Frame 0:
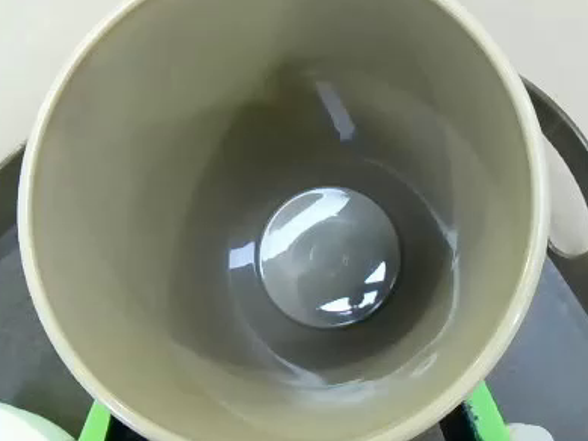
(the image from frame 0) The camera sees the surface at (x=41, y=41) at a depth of 28.1 cm.
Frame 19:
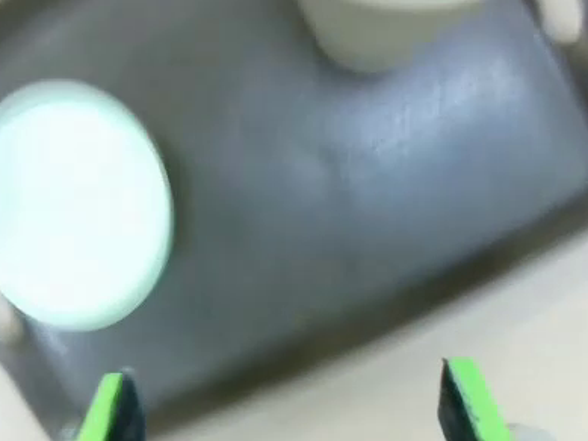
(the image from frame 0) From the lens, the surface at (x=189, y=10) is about 9.4 cm away.
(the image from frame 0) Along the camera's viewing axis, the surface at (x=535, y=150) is 7.8 cm out.
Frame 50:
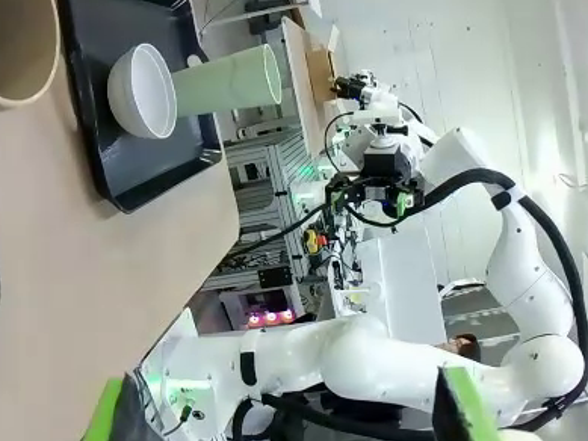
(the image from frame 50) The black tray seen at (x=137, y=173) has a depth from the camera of 66.3 cm.
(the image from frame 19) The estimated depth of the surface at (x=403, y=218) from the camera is 29.4 cm.
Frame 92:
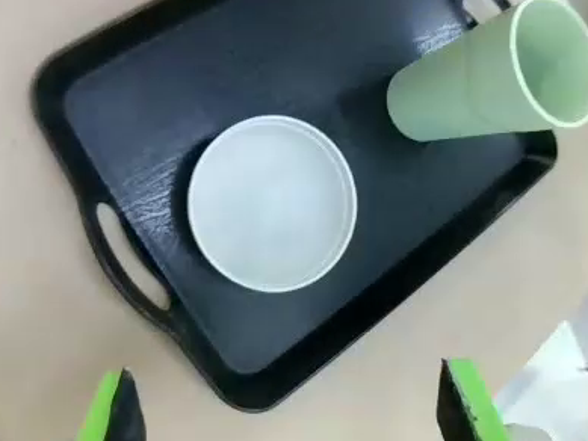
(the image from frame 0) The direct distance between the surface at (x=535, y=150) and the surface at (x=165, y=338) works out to 8.2 cm.
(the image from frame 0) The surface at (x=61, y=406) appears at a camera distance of 24.9 cm.
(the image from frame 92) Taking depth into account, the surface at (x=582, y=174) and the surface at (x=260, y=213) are 39.0 cm apart.
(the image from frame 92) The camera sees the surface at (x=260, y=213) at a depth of 36.6 cm.
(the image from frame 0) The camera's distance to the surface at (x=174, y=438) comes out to 7.9 cm.
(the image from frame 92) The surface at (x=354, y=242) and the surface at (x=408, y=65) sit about 14.9 cm from each other.
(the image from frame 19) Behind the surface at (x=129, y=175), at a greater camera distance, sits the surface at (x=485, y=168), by 3.8 cm.
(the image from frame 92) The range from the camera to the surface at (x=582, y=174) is 54.9 cm.
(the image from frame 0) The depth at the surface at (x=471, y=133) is 10.0 cm.
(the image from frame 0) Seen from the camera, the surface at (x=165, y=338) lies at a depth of 11.4 cm.
